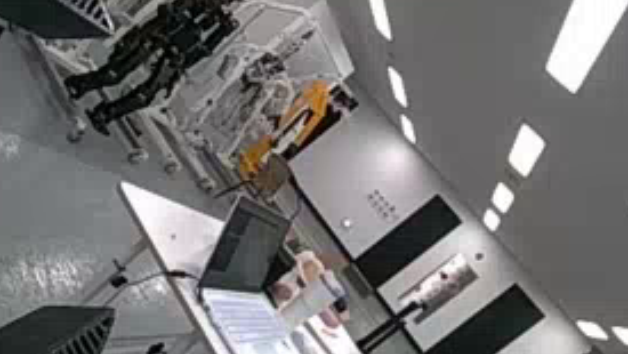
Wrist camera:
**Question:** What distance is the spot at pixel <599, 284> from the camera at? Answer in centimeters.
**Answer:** About 625.0 cm.

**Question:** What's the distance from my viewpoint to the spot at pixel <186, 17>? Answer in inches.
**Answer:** About 121.8 in.

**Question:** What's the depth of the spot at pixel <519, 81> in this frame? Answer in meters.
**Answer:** About 4.265 m.

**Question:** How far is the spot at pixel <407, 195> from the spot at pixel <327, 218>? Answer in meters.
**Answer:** About 1.531 m.

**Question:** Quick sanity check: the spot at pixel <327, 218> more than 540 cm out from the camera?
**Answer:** Yes.

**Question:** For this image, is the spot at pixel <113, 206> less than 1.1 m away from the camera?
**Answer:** No.

